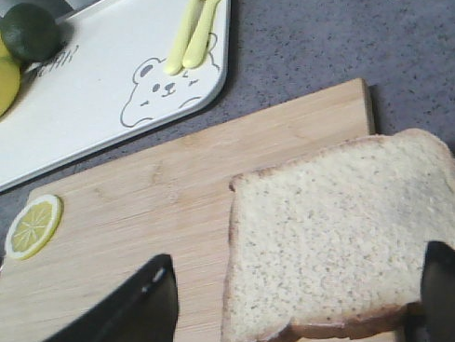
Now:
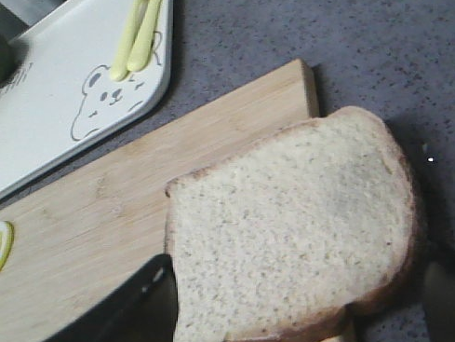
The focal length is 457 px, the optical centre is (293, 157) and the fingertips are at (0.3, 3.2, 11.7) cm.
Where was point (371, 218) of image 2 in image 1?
[434, 230]
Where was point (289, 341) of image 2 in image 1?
[351, 330]
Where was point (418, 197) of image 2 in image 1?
out of view
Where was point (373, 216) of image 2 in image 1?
[436, 229]
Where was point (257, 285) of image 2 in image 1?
[321, 278]
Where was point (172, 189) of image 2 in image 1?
[237, 183]
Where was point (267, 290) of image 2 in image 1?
[331, 283]
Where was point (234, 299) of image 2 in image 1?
[298, 288]
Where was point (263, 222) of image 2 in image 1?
[328, 223]
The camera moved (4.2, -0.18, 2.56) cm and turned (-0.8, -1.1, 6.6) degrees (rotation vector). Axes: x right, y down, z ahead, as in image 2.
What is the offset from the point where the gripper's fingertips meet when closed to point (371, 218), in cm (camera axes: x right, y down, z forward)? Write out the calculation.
In image 1: (434, 230)
Lens distortion: small
Corrected for the turn = (434, 230) rotated by (0.8, 1.1, -6.6) degrees = (451, 207)
Disparity in x = 451 - 371 = 80 px
Pixels from centre = 451 - 293 = 158 px
Depth = (focal length * move right - pixels from centre * move ahead) / disparity = (457 * 4.2 - 158 * 2.56) / 80 = (1919.4 - 404.48) / 80 = 1514.92 / 80 = 18.9 cm
Right of the camera = (x - centre x) * depth / focal length = (371 - 293) * 18.9 / 457 = 3.2 cm
Down from the camera = (y - centre y) * depth / focal length = (218 - 157) * 18.9 / 457 = 2.5 cm
Offset = (right, down, depth) - fingertips = (3.2, 2.5, 18.9) - (0.3, 3.2, 11.7) = (2.9, -0.7, 7.2) cm
Between the fingers? no
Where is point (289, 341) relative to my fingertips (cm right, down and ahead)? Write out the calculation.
In image 1: (351, 330)
Lens distortion: small
Corrected for the turn = (351, 330) rotated by (0.8, 1.1, -6.6) degrees = (379, 315)
Disparity in x = 379 - 289 = 90 px
Pixels from centre = 379 - 293 = 86 px
Depth = (focal length * move right - pixels from centre * move ahead) / disparity = (457 * 4.2 - 86 * 2.56) / 90 = (1919.4 - 220.16) / 90 = 1699.24 / 90 = 18.9 cm
Right of the camera = (x - centre x) * depth / focal length = (289 - 293) * 18.9 / 457 = -0.2 cm
Down from the camera = (y - centre y) * depth / focal length = (341 - 157) * 18.9 / 457 = 7.6 cm
Offset = (right, down, depth) - fingertips = (-0.2, 7.6, 18.9) - (0.3, 3.2, 11.7) = (-0.5, 4.4, 7.2) cm
Between the fingers? no
